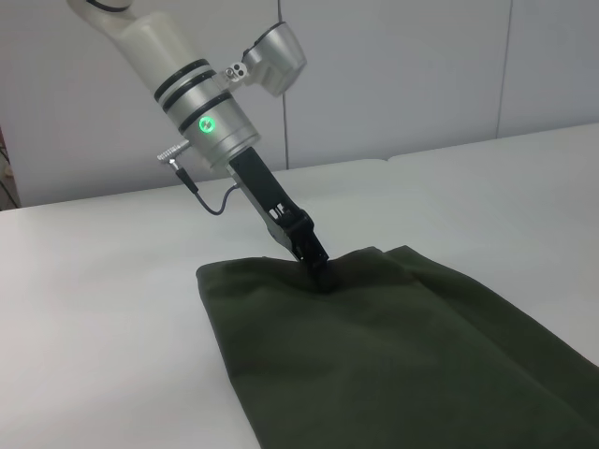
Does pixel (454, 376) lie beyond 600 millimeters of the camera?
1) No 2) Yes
1) No
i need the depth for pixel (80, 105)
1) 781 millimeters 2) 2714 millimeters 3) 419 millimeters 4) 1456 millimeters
1) 781 millimeters
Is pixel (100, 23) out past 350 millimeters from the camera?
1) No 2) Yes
2) Yes
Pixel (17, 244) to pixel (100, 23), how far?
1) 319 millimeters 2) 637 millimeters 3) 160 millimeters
1) 319 millimeters
